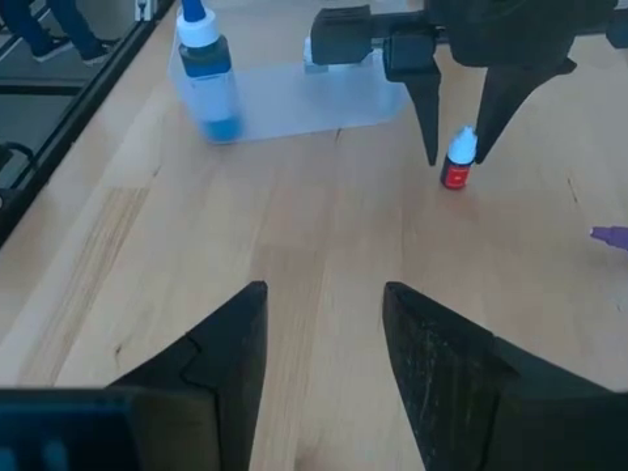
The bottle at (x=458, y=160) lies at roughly 28.2 centimetres from the camera.
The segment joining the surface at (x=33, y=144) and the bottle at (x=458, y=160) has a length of 34.6 centimetres.
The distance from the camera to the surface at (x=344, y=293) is 25.7 centimetres.
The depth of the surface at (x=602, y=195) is 29.2 centimetres.
